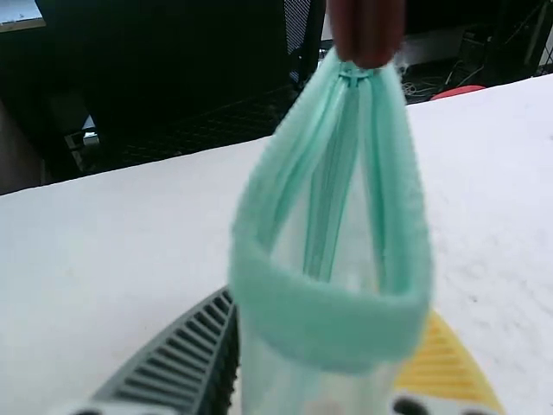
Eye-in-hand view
the surface at (96, 74) depth value (centimetres): 73.9
measured depth of the surface at (24, 340) (centimetres): 30.5
the surface at (451, 38) depth from viewpoint (centimetres): 211.4
the surface at (112, 181) or the surface at (443, 294) farther away: surface at (112, 181)
camera depth of the surface at (73, 281) (centimetres): 34.8
